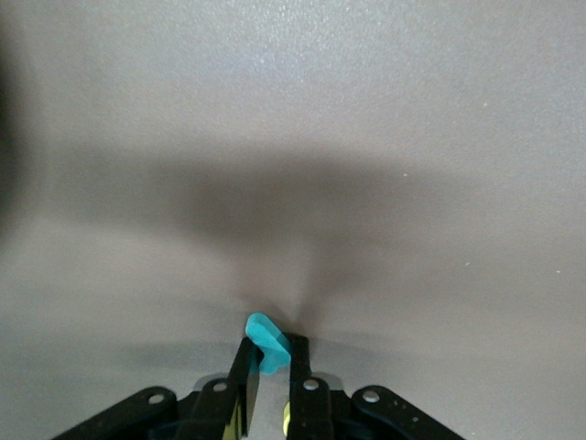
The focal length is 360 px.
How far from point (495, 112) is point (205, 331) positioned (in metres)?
0.145

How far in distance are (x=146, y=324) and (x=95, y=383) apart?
4.2 centimetres

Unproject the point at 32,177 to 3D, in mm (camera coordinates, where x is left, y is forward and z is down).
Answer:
(97, 130, -17)

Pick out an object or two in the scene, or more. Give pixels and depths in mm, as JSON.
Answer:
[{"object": "teal letter", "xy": [265, 343], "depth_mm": 149}]

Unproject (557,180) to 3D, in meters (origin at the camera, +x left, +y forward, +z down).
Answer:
(-0.103, 0.138, -0.017)

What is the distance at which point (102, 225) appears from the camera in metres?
0.137

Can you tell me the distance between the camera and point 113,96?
122 mm

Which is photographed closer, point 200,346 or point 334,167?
point 334,167

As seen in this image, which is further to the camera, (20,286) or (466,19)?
(20,286)

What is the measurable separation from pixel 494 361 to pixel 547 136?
0.339 ft

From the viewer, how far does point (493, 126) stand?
13.0 centimetres

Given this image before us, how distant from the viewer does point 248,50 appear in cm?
11.9

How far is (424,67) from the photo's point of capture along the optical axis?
0.404ft

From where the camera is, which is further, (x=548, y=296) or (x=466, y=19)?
(x=548, y=296)

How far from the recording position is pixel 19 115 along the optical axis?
0.123 metres

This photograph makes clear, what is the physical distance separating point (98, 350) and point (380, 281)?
12.7 centimetres

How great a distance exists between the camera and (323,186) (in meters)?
0.135

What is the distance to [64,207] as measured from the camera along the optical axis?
134 millimetres
